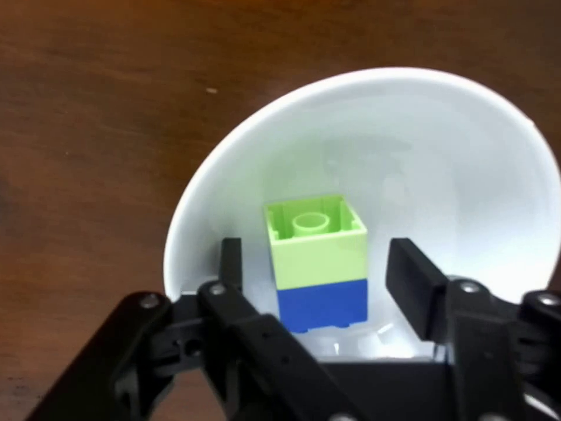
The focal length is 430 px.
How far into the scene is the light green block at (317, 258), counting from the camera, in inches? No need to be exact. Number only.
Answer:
6
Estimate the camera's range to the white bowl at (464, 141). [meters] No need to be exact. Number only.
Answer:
0.14
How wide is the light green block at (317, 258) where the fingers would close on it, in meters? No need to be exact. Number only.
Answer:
0.03
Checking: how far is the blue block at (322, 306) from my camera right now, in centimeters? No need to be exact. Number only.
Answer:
15
